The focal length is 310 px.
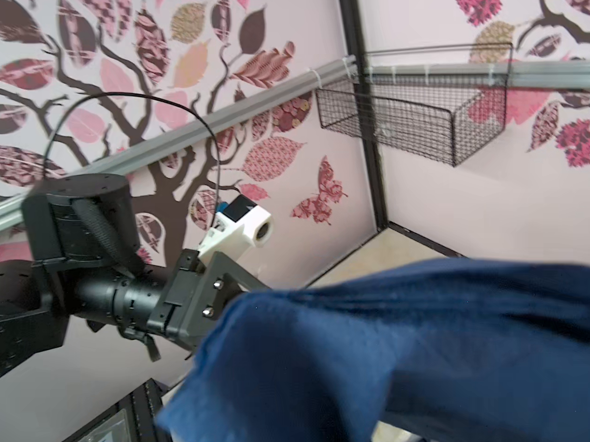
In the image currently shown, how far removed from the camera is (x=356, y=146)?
859mm

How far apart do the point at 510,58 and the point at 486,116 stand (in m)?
0.100

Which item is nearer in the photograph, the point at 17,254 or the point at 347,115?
the point at 17,254

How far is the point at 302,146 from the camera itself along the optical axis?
0.777 m

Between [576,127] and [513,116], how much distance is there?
101 mm

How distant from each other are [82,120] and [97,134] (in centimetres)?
2.6

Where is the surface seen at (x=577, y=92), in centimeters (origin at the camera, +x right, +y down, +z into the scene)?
(43.2, -18.5, 43.1)

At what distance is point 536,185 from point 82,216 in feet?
2.236

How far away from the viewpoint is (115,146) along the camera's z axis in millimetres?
593

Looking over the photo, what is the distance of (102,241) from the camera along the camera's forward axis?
0.274 m

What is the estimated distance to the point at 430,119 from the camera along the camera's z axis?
61.3 cm

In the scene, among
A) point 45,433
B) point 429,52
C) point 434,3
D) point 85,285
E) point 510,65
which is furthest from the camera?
point 45,433

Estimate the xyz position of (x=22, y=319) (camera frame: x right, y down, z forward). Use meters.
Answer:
(-0.202, 0.071, 0.265)

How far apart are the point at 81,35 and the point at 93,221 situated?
40.4 centimetres

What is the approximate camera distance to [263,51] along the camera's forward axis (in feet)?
2.170

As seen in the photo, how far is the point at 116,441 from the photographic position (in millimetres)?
660

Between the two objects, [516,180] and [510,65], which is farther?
[516,180]

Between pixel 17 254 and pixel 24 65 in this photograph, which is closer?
pixel 24 65

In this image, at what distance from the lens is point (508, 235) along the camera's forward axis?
0.638 m

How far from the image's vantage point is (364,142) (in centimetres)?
85.9

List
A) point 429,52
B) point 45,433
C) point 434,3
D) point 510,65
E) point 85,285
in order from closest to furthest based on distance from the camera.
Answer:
point 85,285, point 510,65, point 434,3, point 429,52, point 45,433

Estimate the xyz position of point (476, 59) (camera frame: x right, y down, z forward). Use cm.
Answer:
(32.6, -27.1, 53.1)

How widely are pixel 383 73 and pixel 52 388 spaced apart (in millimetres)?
916
